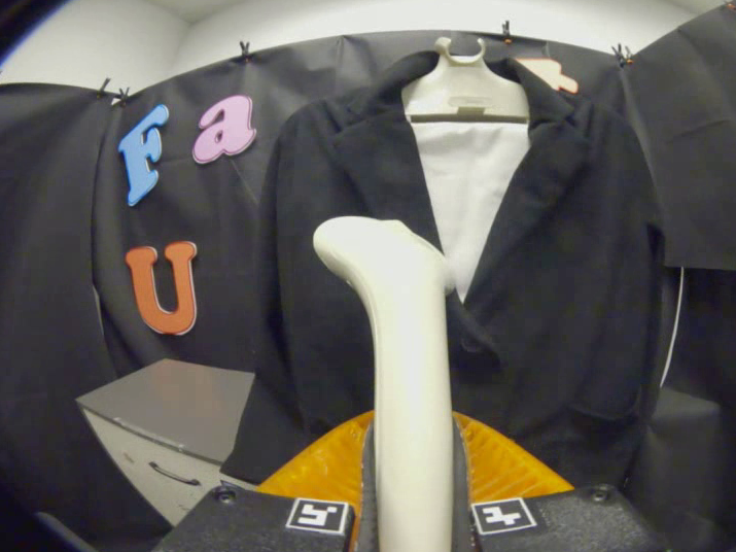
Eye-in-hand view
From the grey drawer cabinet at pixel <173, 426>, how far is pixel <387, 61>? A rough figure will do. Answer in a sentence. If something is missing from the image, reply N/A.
As the crow flies, the grey drawer cabinet at pixel <173, 426> to pixel <387, 61> is 101cm.
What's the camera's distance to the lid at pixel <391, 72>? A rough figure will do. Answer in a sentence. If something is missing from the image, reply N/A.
N/A
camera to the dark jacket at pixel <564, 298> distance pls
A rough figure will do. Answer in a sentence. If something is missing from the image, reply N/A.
The dark jacket at pixel <564, 298> appears at a camera distance of 23cm.
